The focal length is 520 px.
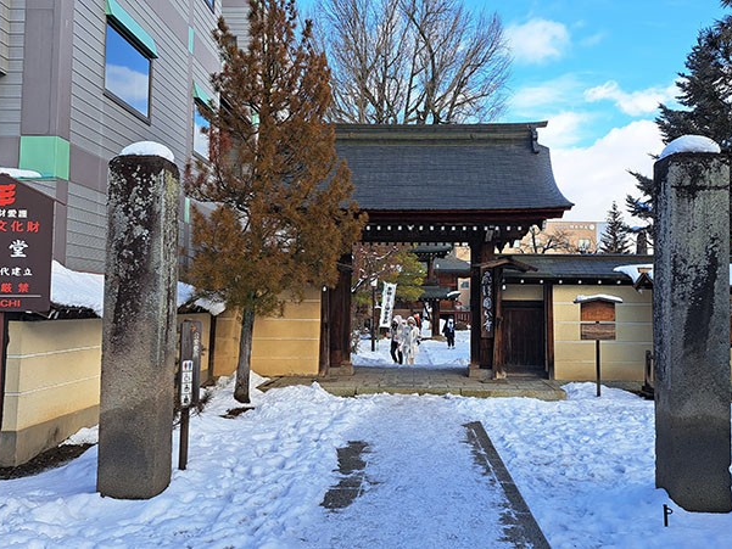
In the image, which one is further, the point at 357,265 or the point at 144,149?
the point at 357,265

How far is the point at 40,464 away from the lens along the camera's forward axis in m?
6.45

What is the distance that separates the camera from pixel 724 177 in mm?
5014

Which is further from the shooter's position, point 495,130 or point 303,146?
point 495,130

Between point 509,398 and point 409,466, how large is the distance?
4983mm

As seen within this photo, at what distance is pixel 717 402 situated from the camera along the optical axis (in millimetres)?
4847

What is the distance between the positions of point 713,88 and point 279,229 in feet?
22.7

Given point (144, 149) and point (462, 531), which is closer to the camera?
point (462, 531)

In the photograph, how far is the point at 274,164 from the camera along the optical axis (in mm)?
9372

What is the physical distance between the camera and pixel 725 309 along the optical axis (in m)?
4.91

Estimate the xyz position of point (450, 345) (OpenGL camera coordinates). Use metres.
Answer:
(4.12, -3.45, -25.19)

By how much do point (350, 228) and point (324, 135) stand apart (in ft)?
5.89

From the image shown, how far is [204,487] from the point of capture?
18.2 ft

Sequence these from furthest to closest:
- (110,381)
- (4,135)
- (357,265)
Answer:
(357,265)
(4,135)
(110,381)

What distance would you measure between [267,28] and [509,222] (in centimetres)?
653

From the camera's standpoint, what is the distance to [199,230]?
29.4 ft

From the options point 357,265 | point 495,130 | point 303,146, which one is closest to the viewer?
point 303,146

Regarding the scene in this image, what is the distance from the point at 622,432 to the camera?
7806 millimetres

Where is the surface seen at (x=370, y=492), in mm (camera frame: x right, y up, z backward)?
(54, -2307, -5474)

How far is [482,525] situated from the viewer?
182 inches

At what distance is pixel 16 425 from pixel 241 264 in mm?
3869

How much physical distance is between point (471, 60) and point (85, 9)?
1902cm

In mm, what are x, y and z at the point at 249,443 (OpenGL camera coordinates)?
(-1627, -2361, -7255)
